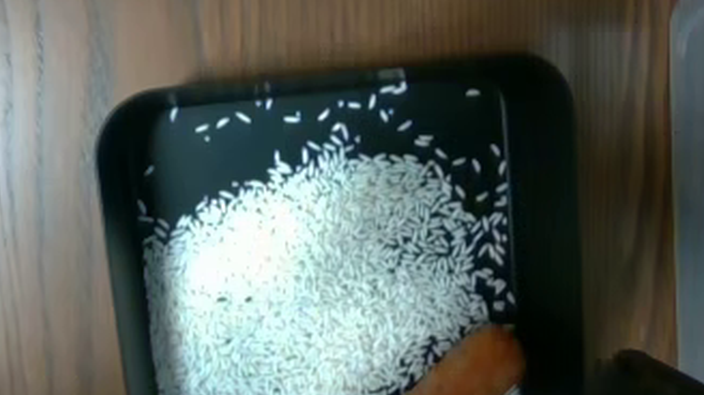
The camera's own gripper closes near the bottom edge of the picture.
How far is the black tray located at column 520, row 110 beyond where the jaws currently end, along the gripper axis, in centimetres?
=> Approx. 21.0 centimetres
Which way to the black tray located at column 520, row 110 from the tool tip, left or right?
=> Right
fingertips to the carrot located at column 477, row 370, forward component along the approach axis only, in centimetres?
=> Approx. 15.7 centimetres
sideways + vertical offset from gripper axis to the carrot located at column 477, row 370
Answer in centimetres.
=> Right 9.6 centimetres, then down 14.7 centimetres
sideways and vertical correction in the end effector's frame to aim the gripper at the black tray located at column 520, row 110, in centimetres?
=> Right 11.6 centimetres, then down 4.8 centimetres
